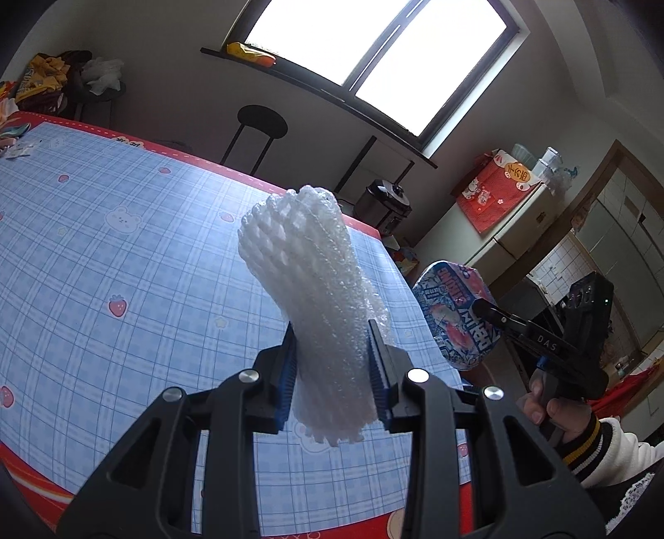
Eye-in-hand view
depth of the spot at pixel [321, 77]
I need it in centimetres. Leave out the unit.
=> 110.7
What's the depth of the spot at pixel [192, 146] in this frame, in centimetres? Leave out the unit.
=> 110.1
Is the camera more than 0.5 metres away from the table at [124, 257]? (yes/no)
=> No.
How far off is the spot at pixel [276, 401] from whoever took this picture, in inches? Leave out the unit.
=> 2.7
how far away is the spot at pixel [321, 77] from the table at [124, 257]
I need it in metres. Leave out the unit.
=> 1.339
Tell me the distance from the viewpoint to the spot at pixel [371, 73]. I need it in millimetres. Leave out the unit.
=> 1161
